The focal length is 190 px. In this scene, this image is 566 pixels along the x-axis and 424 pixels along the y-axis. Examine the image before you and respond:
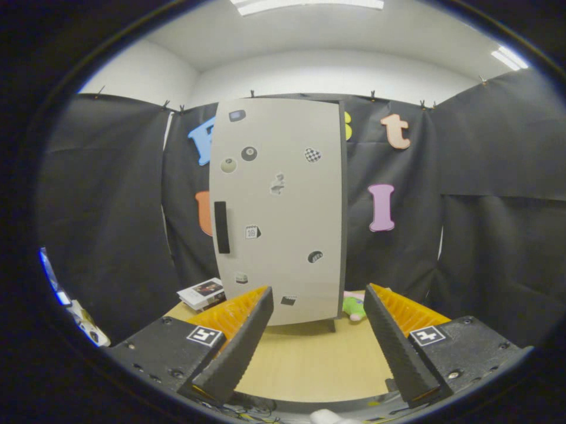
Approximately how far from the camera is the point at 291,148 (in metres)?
0.480

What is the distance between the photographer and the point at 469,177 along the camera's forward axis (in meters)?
0.588

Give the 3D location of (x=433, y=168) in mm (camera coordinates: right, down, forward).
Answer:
(874, -308, 838)

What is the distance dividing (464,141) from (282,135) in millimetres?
954

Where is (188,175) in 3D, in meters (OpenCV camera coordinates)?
(-0.638, -0.271, 1.128)

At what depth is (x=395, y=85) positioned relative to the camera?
2.833 ft

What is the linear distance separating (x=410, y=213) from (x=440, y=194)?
0.814ft

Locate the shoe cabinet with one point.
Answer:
(279,206)

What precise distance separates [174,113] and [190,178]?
671 millimetres

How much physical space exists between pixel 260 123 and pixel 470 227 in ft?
3.552

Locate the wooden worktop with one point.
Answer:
[309, 365]

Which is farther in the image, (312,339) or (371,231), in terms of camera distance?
(371,231)

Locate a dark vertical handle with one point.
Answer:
[221, 227]

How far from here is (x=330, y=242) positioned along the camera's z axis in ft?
1.689

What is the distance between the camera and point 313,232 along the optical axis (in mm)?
507

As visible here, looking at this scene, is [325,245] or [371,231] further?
[371,231]

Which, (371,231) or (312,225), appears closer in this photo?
(312,225)

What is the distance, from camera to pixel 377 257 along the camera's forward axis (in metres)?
1.014

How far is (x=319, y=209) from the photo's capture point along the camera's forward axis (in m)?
0.504

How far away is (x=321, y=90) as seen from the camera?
3.241 ft
